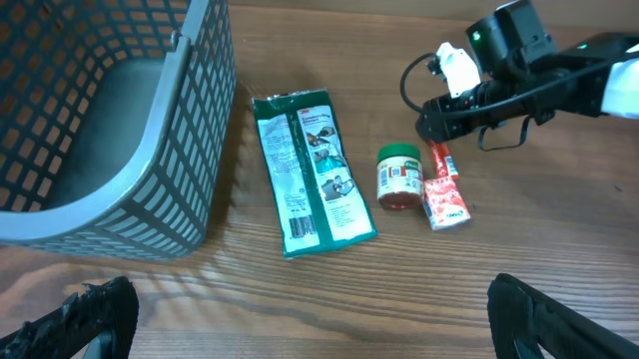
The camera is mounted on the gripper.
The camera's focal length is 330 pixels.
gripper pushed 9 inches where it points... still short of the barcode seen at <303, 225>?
Yes
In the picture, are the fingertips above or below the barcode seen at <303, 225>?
The fingertips appear below the barcode seen at <303, 225> in the picture.
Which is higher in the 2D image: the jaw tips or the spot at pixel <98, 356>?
The jaw tips are higher in the 2D image.
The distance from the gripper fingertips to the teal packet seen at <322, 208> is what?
391 millimeters from the fingertips.
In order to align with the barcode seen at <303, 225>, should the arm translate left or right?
Going by the photo, left.
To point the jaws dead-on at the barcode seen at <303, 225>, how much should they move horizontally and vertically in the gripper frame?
It's 25 millimeters left and 196 millimeters down.
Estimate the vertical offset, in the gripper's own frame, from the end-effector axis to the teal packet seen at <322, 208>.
Move 181 millimeters down.
